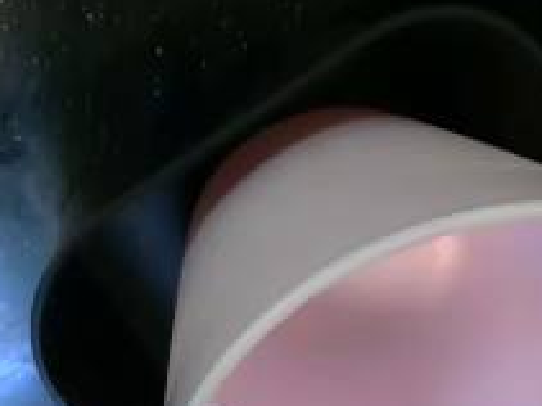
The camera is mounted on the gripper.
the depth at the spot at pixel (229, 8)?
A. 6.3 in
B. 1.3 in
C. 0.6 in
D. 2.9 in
A

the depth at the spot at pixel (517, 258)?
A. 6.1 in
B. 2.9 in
A

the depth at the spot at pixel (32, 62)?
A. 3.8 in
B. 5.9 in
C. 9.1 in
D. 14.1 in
B

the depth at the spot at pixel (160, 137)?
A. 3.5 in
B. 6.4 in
B

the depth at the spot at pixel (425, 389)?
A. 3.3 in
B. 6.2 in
B

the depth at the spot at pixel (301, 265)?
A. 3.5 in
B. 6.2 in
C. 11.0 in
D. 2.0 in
A

